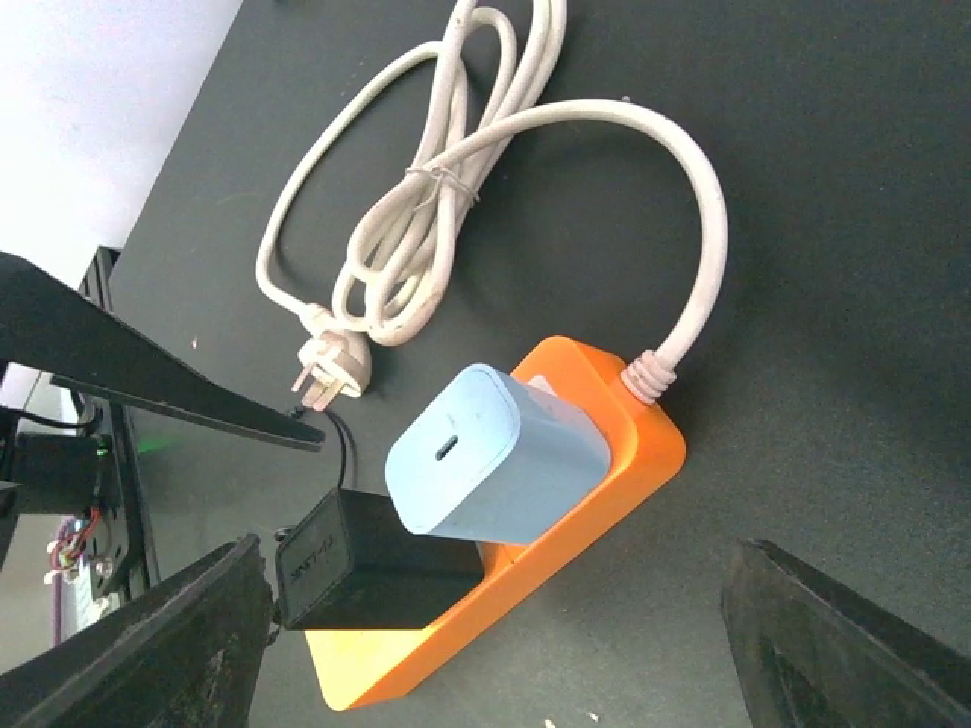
**Question:** Splitting the image with a vertical line between the light blue plug and the black adapter, is the black adapter in the right or left part?
**Answer:** left

**Question:** If the arm picks up objects in order from the right of the image to the left, which does it grab first, the black adapter or the light blue plug?
**Answer:** the light blue plug

**Question:** Which direction should the light blue plug be pushed, toward the camera or away from the camera, so it ends up the same distance from the lens as the orange power strip?
**Answer:** away from the camera

**Question:** Making a collage where they overlap and the real depth order is kept, which of the orange power strip or the light blue plug goes behind?
**Answer:** the orange power strip

**Question:** If you read the image row by row starting at the top edge, which of the black adapter or the light blue plug comes up first?
**Answer:** the light blue plug

